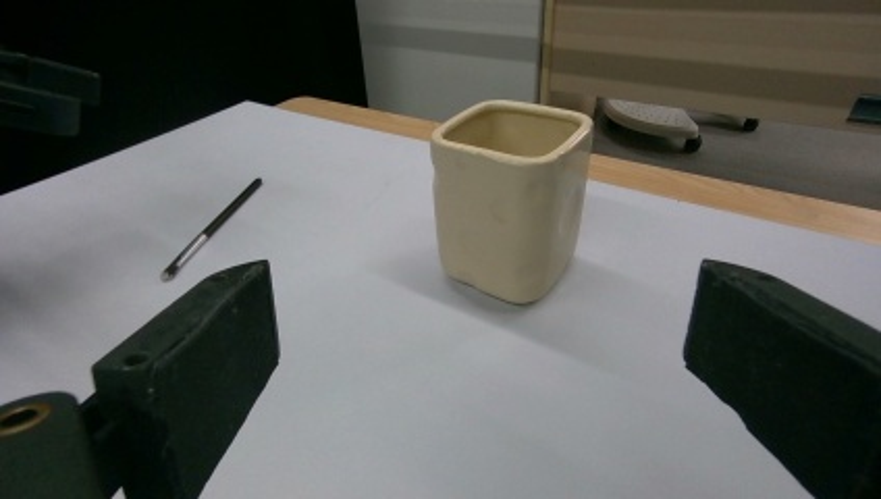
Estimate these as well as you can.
[request] Depth comparison between the paintbrush @ 215,227 and the cup @ 510,196: which is farther?
[reply] The paintbrush is further away.
[request] open gripper how much for the cup @ 510,196 (cm)?
[reply] Around 9.6 centimetres, I'd say.
